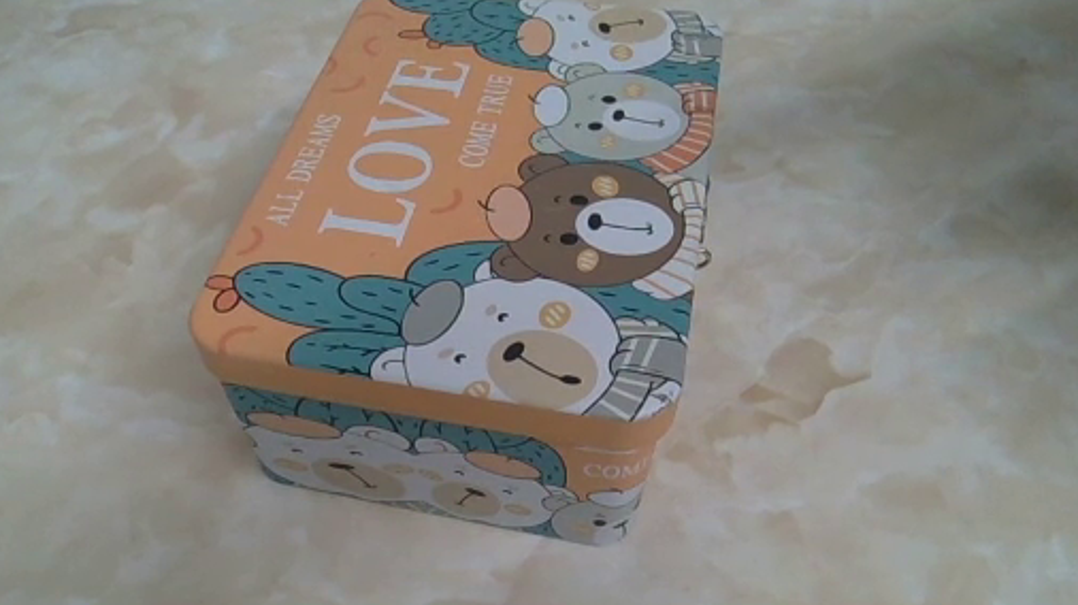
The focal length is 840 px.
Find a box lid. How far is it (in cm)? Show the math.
Pixel: (467, 243)
Opposite edges: (274, 166), (702, 239)
Size in pixels = √((702 − 274)² + (239 − 166)²) = 434 px
Real size ≈ 12.7 cm
Distance = focal length × real size ÷ size in pixels = 840 × 12.7 ÷ 434 = 24.6 cm
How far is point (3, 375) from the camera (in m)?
0.309
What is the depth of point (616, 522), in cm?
24.4
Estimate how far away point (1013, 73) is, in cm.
37.3
